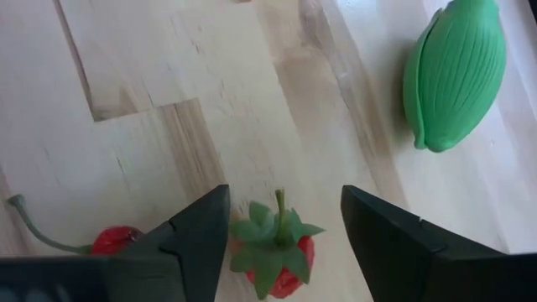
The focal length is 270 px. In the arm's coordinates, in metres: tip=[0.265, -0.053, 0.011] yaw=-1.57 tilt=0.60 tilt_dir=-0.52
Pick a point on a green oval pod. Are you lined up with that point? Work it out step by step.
Green oval pod: at (456, 64)
Where the gripper would land if it went straight down: (267, 196)
Error right in the picture: about 0.100 m
Error up in the picture: about 0.072 m
Picture right, in the arm's axes = (cos(yaw), sin(yaw)) = (cos(-1.57), sin(-1.57)) = (0.001, -1.000)
Picture up, in the arm's axes = (-sin(yaw), cos(yaw)) = (1.000, 0.001)
Move = error right * picture right + error up * picture up = 0.100 * (0.001, -1.000) + 0.072 * (1.000, 0.001) = (0.072, -0.100) m
Target = tip + move = (0.265, -0.053) + (0.072, -0.100) = (0.337, -0.153) m
Distance to move = sqrt(0.072^2 + (-0.100)^2) = 0.123 m
Lined up (within 0.02 m)? 0.123 >= 0.02, so no
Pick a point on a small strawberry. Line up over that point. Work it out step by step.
Small strawberry: at (274, 256)
Where the gripper would land if it went straight down: (267, 196)
Error right in the picture: about -0.005 m, ignoring height (the point only appears right of the landing spot because of the viewpoint)
Error up in the picture: about -0.024 m
Picture right, in the arm's axes = (cos(yaw), sin(yaw)) = (cos(-1.57), sin(-1.57)) = (0.001, -1.000)
Picture up, in the arm's axes = (-sin(yaw), cos(yaw)) = (1.000, 0.001)
Move = error right * picture right + error up * picture up = -0.005 * (0.001, -1.000) + (-0.024) * (1.000, 0.001) = (-0.024, 0.005) m
Target = tip + move = (0.265, -0.053) + (-0.024, 0.005) = (0.241, -0.048) m
Distance to move = sqrt((-0.024)^2 + 0.005^2) = 0.025 m
Lined up to begin with (within 0.02 m)? 0.025 >= 0.02, so no
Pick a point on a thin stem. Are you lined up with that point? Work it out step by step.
Thin stem: at (62, 247)
Where the gripper would land if it went straight down: (267, 196)
Error right in the picture: about -0.084 m
Error up in the picture: about -0.019 m
Picture right, in the arm's axes = (cos(yaw), sin(yaw)) = (cos(-1.57), sin(-1.57)) = (0.001, -1.000)
Picture up, in the arm's axes = (-sin(yaw), cos(yaw)) = (1.000, 0.001)
Move = error right * picture right + error up * picture up = -0.084 * (0.001, -1.000) + (-0.019) * (1.000, 0.001) = (-0.019, 0.084) m
Target = tip + move = (0.265, -0.053) + (-0.019, 0.084) = (0.246, 0.031) m
Distance to move = sqrt((-0.019)^2 + 0.084^2) = 0.086 m
Lined up (within 0.02 m)? 0.086 >= 0.02, so no
